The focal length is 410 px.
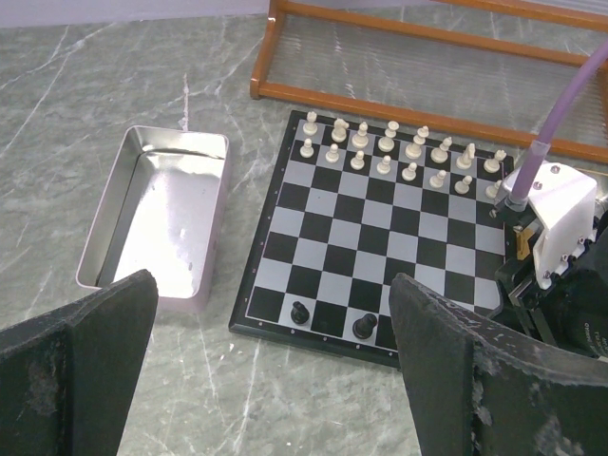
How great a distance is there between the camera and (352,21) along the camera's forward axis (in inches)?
24.09

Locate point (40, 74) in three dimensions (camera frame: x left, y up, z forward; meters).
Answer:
(0.355, 0.207, 0.535)

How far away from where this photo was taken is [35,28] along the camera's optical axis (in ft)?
1.880

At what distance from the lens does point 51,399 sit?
8.2 cm

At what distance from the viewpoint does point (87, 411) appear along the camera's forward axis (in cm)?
9.6

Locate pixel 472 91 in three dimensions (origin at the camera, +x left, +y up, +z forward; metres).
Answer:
(-0.236, 0.191, 0.581)

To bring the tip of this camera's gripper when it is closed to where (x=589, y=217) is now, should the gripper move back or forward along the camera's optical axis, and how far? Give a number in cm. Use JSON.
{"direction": "forward", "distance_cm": 11.9}

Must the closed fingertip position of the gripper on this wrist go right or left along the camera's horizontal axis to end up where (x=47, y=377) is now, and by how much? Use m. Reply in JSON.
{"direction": "left", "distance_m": 0.041}

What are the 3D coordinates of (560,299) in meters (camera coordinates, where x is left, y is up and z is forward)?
(-0.175, -0.049, 0.284)

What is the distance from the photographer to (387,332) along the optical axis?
399mm

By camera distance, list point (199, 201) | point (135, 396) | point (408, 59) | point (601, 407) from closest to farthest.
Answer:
point (601, 407) < point (135, 396) < point (199, 201) < point (408, 59)

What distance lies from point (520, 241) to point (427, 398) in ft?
1.313

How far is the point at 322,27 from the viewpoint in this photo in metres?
0.619

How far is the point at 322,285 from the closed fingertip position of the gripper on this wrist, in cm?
27.2

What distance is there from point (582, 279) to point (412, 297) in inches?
8.70

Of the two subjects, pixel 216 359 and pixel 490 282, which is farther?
pixel 490 282

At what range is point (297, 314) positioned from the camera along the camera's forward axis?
0.387 meters

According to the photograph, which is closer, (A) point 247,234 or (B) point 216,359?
(B) point 216,359

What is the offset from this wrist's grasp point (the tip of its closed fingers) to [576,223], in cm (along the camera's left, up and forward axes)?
(-18.6, 2.1, 11.8)

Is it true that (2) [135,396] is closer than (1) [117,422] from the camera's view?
No

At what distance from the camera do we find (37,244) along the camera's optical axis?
0.427 meters

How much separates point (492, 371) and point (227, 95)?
0.528 m

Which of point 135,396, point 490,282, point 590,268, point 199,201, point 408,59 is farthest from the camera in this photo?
point 408,59

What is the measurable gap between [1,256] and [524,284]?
48.9 cm

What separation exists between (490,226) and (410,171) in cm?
10.7

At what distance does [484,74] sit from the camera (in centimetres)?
59.9

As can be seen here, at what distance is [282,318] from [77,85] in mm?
417
